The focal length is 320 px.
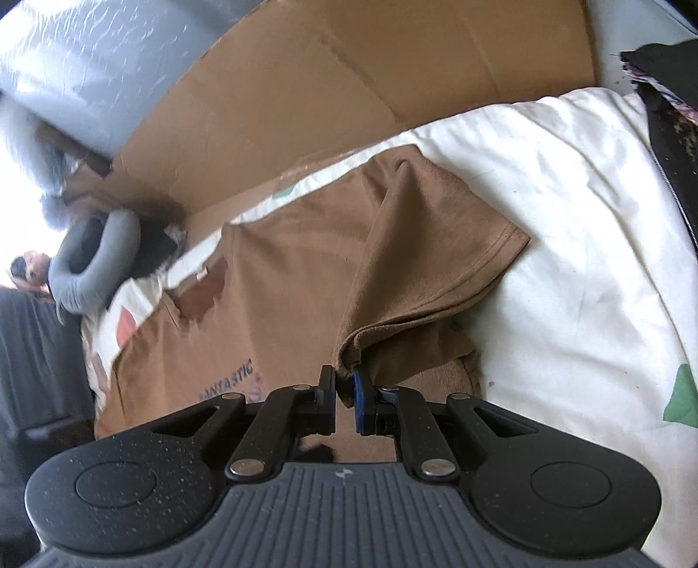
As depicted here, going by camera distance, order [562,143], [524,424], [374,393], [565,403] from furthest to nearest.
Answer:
[562,143] → [565,403] → [374,393] → [524,424]

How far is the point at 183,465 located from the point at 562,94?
38.2 cm

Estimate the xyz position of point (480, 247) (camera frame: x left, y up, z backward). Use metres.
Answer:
(-0.085, 0.034, -0.198)

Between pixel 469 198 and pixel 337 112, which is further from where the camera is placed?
pixel 337 112

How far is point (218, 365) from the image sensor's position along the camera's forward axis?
0.36 meters

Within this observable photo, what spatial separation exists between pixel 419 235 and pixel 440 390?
0.10m

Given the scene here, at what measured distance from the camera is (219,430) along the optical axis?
0.226 ft

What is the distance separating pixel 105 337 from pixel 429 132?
0.68 m

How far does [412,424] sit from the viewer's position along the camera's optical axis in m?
0.07

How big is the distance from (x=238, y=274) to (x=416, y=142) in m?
0.25

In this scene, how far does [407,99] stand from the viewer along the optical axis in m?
0.29

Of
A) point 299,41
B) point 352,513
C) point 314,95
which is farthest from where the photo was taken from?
point 314,95

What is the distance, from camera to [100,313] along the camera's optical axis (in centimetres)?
56.2

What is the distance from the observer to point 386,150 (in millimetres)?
291

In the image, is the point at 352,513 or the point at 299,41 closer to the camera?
the point at 352,513

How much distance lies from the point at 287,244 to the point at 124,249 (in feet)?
1.43

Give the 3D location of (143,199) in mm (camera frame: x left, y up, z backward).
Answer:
(453, 221, -584)

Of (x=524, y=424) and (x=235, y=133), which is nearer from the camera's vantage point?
(x=524, y=424)

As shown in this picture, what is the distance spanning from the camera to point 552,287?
7.60 inches

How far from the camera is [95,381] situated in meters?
0.56

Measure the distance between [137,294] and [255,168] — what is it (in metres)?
0.32

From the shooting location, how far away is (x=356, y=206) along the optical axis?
12.21 inches

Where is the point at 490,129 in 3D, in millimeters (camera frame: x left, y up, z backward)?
(-128, 155, -247)
